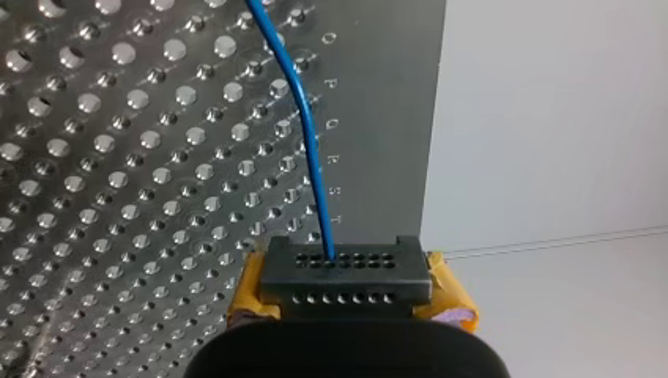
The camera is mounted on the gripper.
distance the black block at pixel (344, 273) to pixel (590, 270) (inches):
44.3
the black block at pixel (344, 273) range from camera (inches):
4.4
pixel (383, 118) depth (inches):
8.9
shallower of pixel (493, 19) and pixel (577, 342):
pixel (493, 19)
